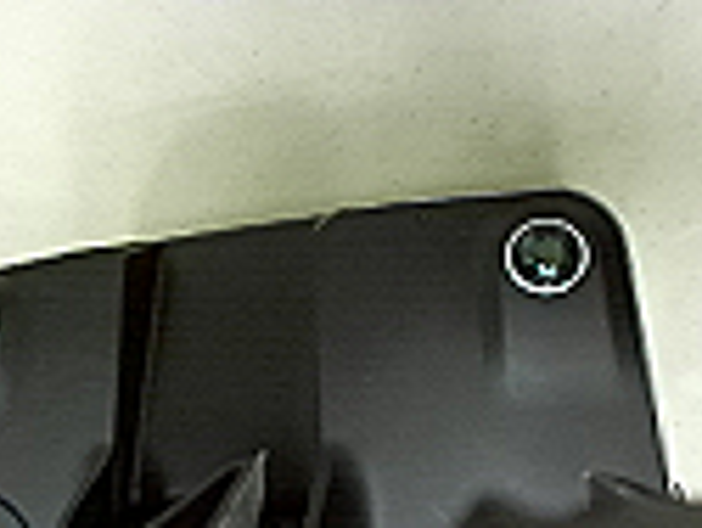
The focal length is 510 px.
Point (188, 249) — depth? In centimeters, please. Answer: 50.8
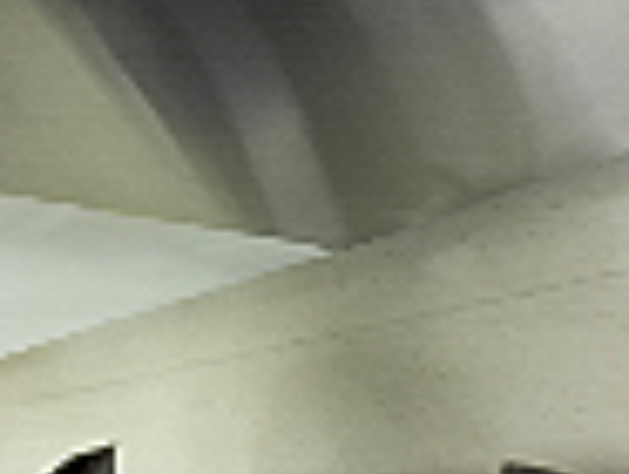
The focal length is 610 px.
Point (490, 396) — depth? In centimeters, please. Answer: 81.7
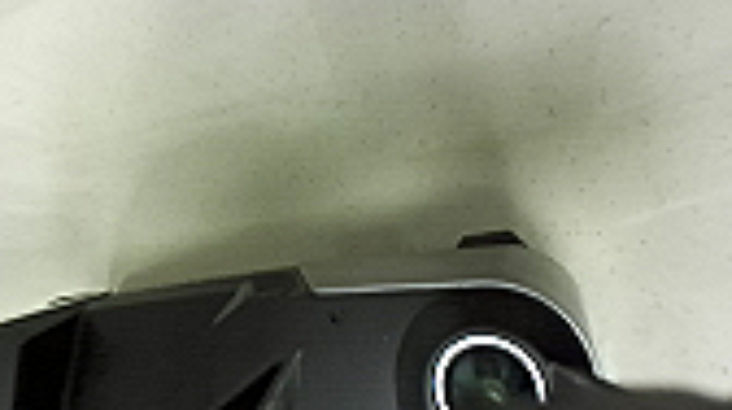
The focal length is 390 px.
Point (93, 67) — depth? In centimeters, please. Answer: 71.0
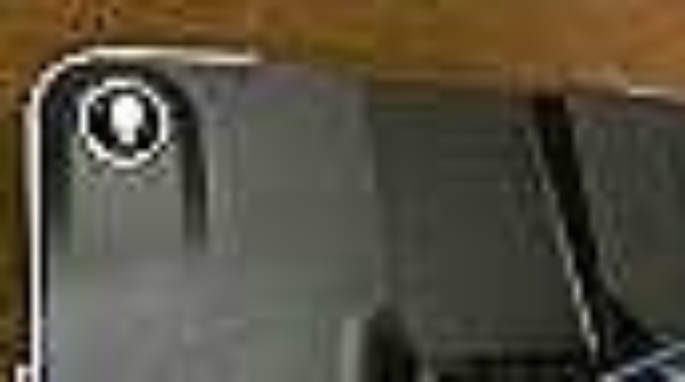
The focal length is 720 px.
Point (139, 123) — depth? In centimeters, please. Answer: 47.1
